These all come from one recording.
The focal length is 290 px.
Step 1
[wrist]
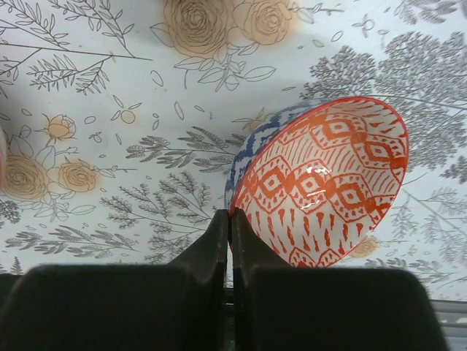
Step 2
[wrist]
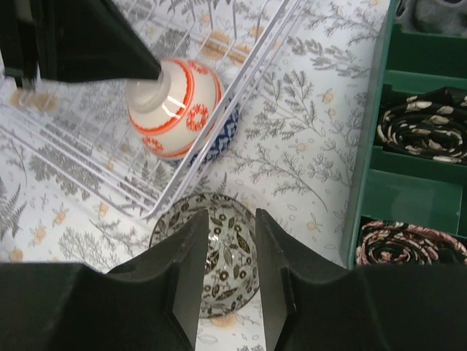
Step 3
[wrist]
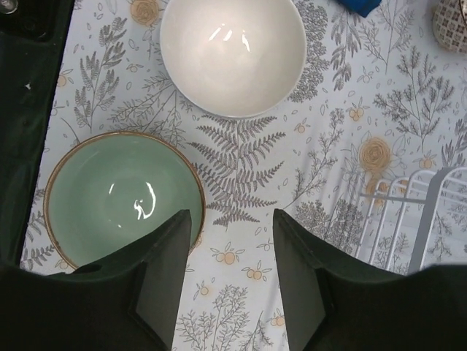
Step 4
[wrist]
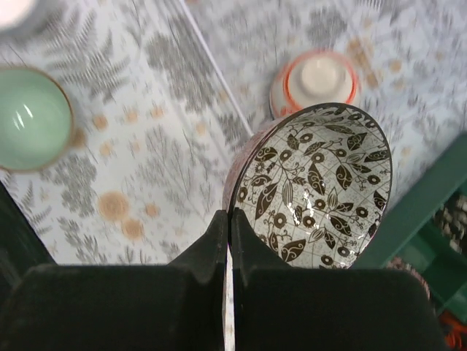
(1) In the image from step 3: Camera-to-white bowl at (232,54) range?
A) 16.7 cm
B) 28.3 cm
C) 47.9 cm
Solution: B
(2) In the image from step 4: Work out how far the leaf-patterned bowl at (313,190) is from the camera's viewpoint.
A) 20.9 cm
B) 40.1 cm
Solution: A
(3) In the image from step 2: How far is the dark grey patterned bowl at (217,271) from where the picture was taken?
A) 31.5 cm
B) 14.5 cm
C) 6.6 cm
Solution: A
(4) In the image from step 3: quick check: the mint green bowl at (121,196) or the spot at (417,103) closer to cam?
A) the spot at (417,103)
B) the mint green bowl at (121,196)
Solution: B
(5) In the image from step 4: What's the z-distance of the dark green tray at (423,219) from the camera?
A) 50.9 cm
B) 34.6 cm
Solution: B
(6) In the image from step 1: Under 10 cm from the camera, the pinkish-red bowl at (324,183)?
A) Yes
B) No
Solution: B
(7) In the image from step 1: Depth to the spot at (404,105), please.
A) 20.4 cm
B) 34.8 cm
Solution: A
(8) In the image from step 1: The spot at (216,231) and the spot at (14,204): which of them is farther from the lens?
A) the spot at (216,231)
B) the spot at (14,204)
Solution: B
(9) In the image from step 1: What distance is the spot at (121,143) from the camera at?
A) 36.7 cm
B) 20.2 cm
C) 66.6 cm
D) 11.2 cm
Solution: B
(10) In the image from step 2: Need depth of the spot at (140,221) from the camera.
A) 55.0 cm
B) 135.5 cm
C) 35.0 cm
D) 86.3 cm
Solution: C
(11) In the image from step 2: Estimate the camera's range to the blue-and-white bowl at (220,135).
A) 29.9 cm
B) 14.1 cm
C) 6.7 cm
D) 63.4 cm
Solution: A
